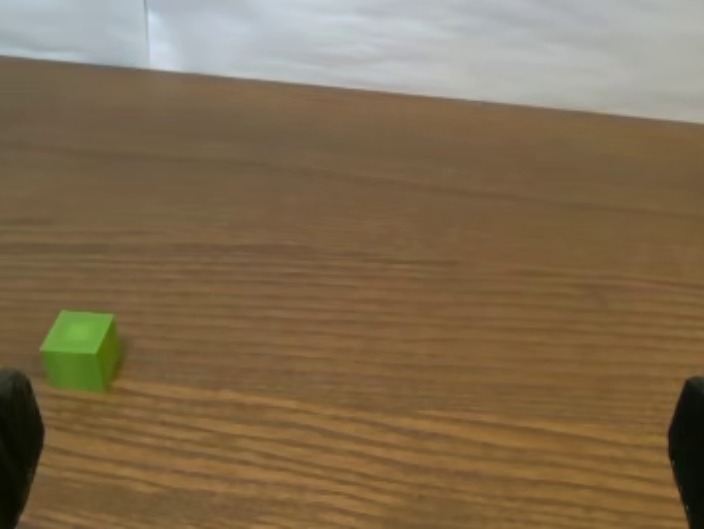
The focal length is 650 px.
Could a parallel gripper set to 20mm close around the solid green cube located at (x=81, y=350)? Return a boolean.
false
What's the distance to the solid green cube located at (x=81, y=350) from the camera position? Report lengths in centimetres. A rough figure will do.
30cm
